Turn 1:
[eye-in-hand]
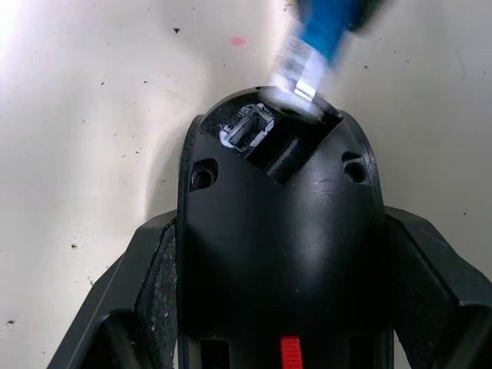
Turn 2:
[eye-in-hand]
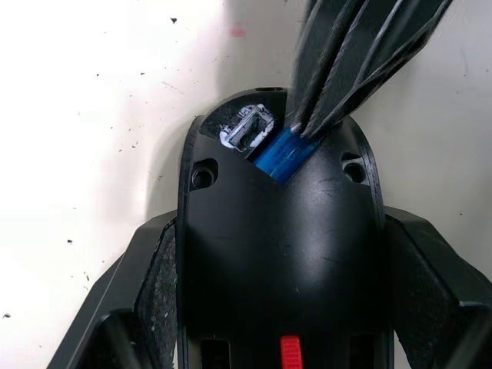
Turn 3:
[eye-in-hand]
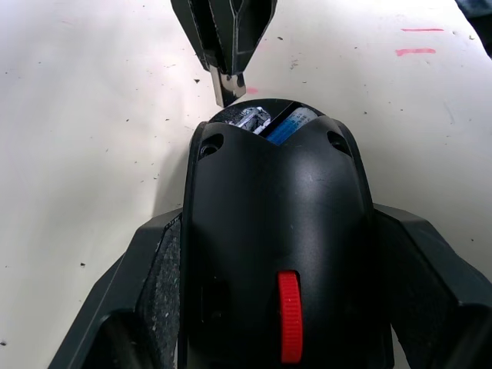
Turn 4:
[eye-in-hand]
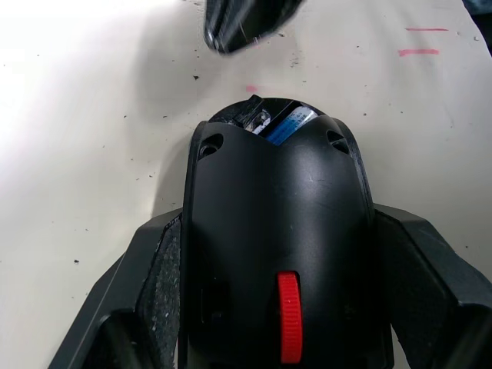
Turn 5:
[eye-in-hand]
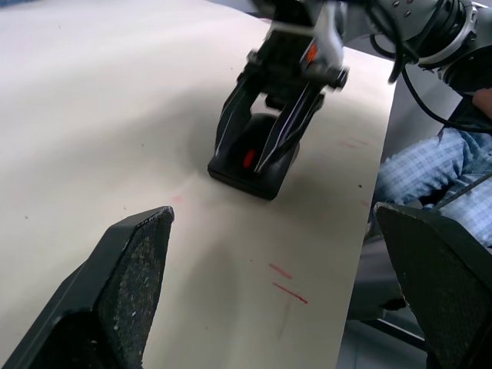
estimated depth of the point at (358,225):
23.0cm
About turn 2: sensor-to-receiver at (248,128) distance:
8.6cm
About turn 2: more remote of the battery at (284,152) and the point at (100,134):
the point at (100,134)
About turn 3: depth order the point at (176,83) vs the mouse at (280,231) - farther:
the point at (176,83)
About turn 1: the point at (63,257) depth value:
10.2cm
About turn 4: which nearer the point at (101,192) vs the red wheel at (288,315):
the red wheel at (288,315)
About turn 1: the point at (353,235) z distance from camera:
7.9cm
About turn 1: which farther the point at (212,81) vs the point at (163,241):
the point at (212,81)
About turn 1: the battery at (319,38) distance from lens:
7.9cm
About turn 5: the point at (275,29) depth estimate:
22.1cm
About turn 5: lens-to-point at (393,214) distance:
9.4cm
